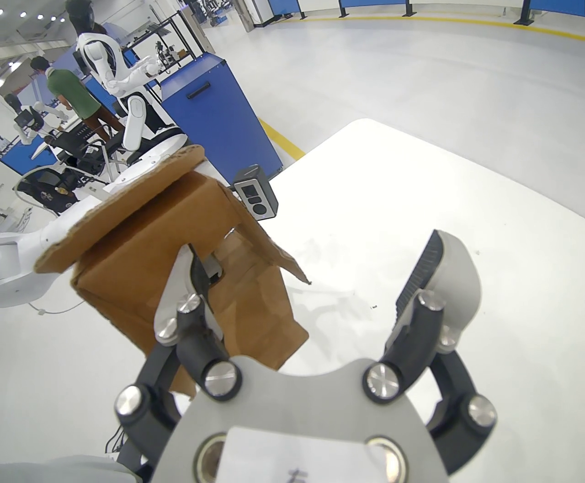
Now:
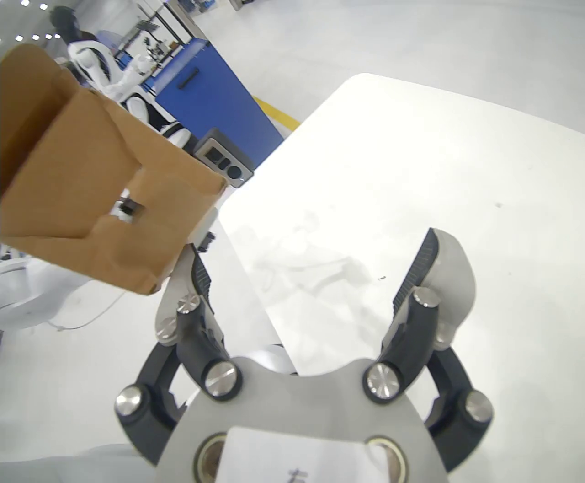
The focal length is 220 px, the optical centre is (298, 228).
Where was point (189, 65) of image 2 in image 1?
[201, 78]
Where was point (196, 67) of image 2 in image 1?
[208, 81]
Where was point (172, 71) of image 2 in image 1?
[181, 80]
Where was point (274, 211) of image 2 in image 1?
[275, 233]
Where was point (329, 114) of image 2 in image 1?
[334, 150]
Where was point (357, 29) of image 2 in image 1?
[358, 72]
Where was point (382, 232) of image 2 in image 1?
[378, 268]
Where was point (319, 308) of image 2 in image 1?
[314, 335]
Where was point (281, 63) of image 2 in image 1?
[284, 89]
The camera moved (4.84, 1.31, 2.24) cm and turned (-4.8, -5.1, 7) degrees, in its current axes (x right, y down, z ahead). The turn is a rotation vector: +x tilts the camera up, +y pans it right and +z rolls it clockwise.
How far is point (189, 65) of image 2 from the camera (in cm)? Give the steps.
Same point in image 1: (201, 78)
Lens distortion: too large to triangulate
Depth by eye ≈ 105.1 cm
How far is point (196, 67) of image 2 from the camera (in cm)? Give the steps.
Same point in image 1: (208, 81)
Lens distortion: too large to triangulate
Depth by eye ≈ 106.4 cm
